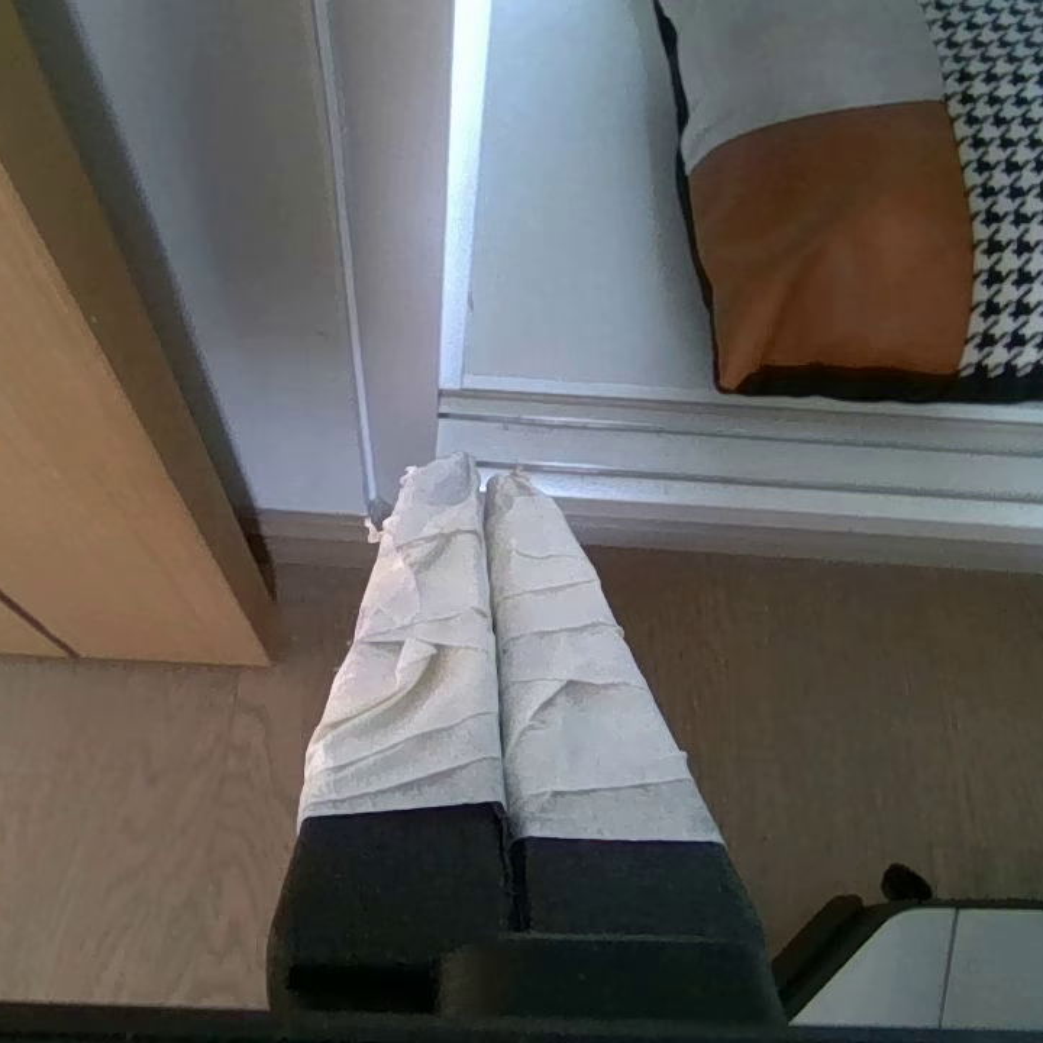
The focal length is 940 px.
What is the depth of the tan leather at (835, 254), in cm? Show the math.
True size ≈ 19.6 cm
Endpoints: (820, 115), (848, 368)
Size in the image = √((848 − 820)² + (368 − 115)²) = 255 px
Distance from the camera = focal length × true size / size in the image = 940 × 19.6 / 255 = 72.3 cm
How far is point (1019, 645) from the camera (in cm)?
75.4
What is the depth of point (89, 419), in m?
0.376
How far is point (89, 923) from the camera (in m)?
0.682
